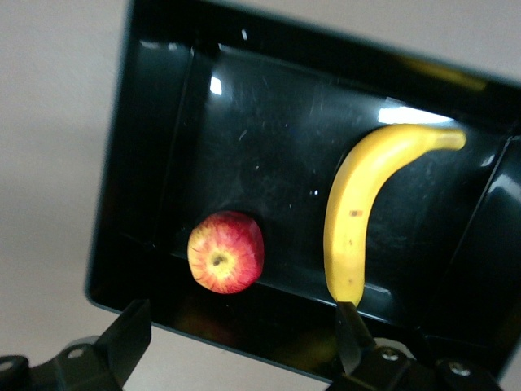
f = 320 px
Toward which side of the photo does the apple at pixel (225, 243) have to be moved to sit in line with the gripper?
right
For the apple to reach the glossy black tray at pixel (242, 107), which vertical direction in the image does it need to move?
up
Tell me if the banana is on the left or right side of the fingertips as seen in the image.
right
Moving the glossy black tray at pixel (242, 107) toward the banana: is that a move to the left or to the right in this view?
right
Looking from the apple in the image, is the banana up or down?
up
